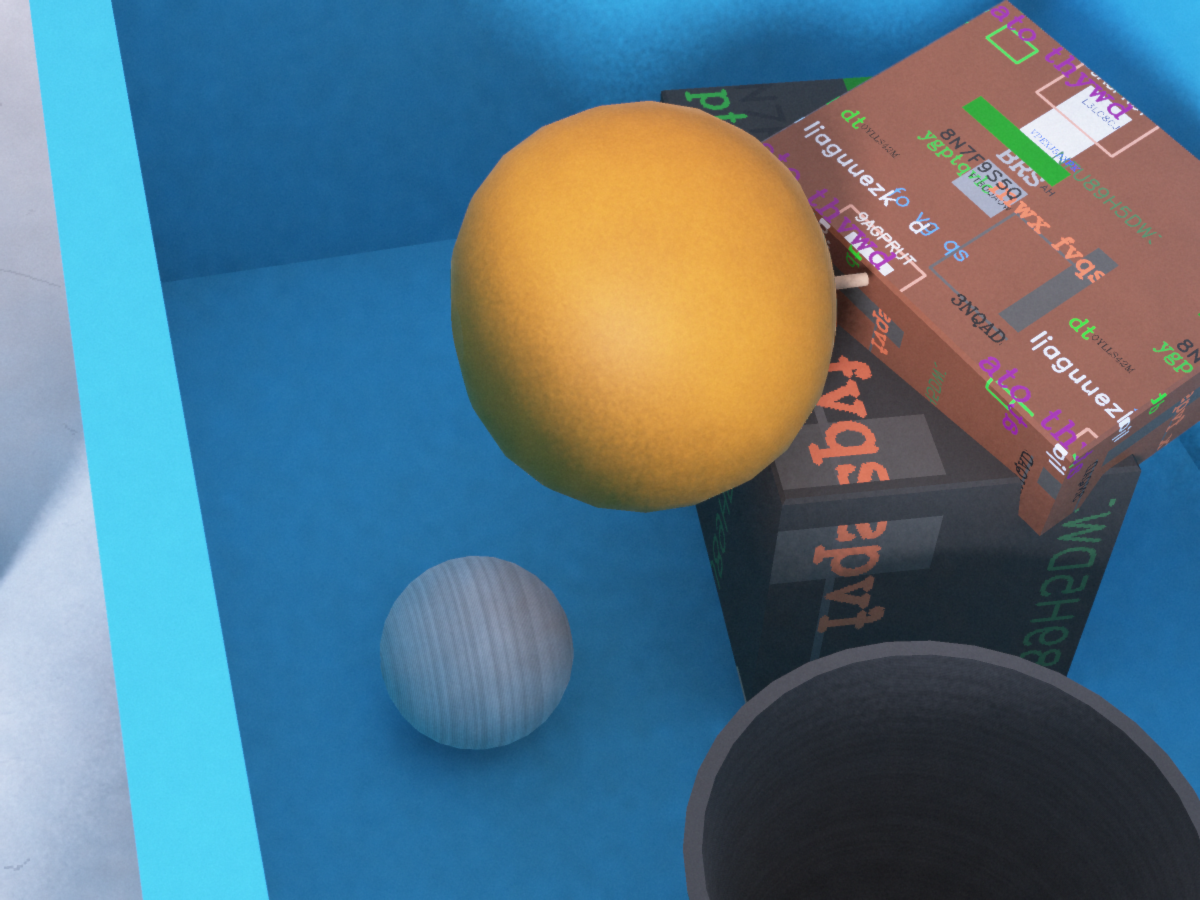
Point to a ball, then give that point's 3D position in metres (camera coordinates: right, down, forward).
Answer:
[476,652], at (-0.024, 0.040, 0.378)

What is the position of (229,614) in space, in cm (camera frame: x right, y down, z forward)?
(-8.2, 3.6, 42.7)

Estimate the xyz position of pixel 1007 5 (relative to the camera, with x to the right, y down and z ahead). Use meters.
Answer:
(0.087, -0.095, 0.410)

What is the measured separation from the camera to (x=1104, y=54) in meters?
0.48

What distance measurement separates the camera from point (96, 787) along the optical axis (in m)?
0.40

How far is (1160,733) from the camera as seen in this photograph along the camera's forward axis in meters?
0.41

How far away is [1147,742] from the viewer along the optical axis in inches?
12.62

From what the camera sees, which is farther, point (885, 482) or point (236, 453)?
point (236, 453)

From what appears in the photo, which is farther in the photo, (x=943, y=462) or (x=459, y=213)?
(x=459, y=213)

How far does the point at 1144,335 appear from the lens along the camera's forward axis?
1.193 ft

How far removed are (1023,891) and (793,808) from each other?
0.155 ft

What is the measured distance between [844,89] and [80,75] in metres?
0.21

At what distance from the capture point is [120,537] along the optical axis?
22.5 cm

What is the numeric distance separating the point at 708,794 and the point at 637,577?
0.431 feet

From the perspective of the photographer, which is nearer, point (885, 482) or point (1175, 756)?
point (885, 482)

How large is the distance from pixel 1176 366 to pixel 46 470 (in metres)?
0.26

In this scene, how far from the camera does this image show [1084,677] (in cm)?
42.4

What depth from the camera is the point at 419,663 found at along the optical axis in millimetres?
381
